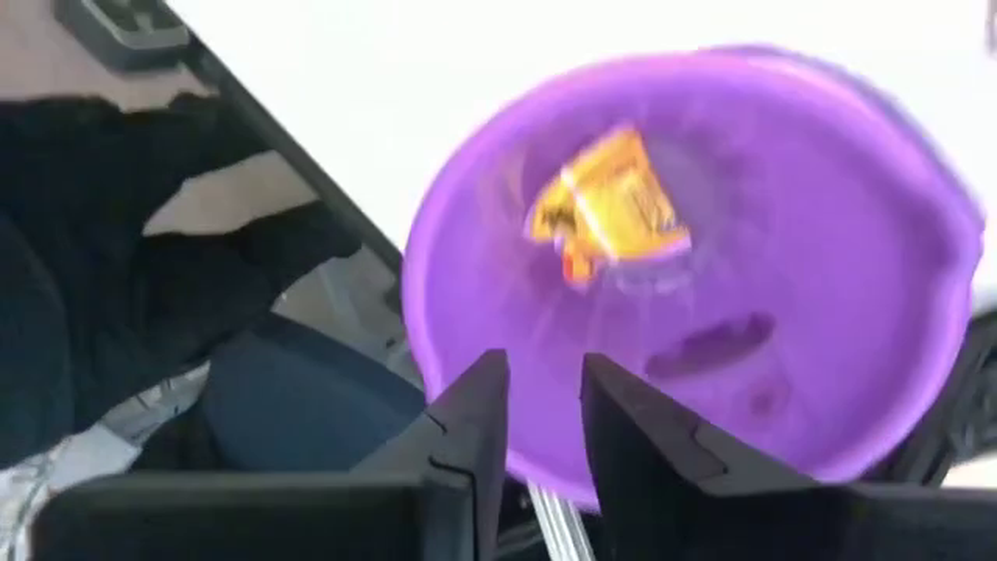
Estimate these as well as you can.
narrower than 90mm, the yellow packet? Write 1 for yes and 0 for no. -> 1
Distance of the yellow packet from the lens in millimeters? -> 272
